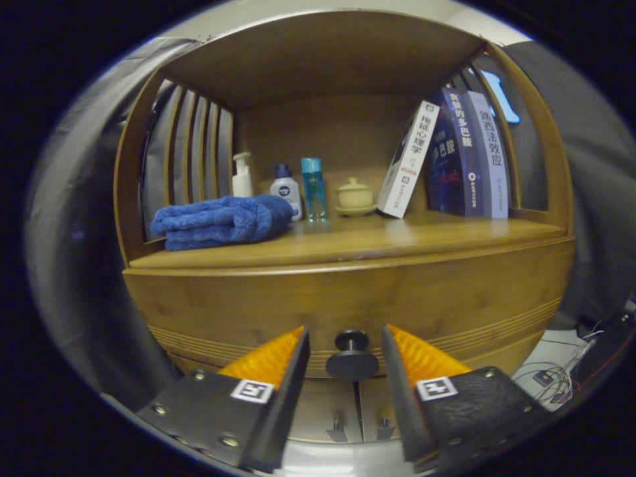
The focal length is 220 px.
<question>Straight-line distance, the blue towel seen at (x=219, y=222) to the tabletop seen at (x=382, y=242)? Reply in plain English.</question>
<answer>The direct distance between the blue towel seen at (x=219, y=222) and the tabletop seen at (x=382, y=242) works out to 0.177 m.</answer>
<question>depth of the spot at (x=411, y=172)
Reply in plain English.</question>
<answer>Looking through the camera, the spot at (x=411, y=172) is about 0.308 m away.</answer>
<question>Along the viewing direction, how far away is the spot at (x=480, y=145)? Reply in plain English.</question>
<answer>The spot at (x=480, y=145) sits 0.233 m from the camera.</answer>
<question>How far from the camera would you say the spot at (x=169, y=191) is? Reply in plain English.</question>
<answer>The spot at (x=169, y=191) appears at a camera distance of 0.288 m.</answer>
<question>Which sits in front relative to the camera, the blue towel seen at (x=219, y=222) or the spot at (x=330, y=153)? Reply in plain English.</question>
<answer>Comparing the blue towel seen at (x=219, y=222) with the spot at (x=330, y=153), the nearer to the camera is the blue towel seen at (x=219, y=222).</answer>
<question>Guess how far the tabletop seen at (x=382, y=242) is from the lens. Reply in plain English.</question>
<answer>In this image, the depth of the tabletop seen at (x=382, y=242) is roughly 0.179 m.</answer>
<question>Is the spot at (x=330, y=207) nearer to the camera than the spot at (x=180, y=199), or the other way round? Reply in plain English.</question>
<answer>Between the spot at (x=180, y=199) and the spot at (x=330, y=207), the lens is nearest to the spot at (x=180, y=199).</answer>
